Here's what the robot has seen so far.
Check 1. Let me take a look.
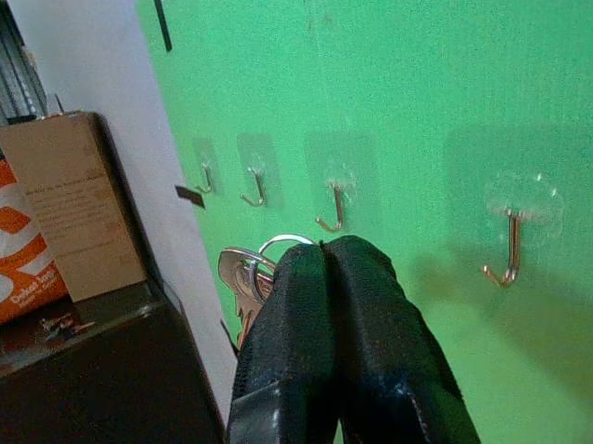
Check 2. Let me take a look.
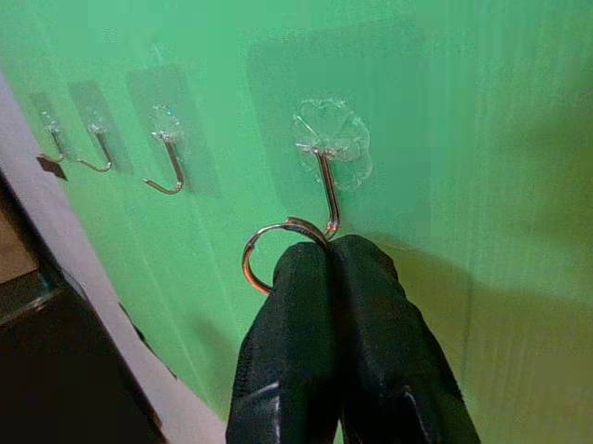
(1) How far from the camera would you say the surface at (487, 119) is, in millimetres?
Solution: 68 mm
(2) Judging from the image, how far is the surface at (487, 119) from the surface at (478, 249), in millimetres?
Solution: 29 mm
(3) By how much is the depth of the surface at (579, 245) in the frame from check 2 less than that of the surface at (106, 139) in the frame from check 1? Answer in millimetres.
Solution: 733 mm
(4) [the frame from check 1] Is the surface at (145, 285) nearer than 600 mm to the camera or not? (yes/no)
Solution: no
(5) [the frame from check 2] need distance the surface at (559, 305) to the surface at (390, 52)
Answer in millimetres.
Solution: 62 mm
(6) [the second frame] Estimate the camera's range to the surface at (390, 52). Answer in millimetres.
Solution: 75 mm
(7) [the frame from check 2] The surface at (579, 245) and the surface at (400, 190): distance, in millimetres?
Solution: 36 mm
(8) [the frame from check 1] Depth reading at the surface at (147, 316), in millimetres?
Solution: 748 mm
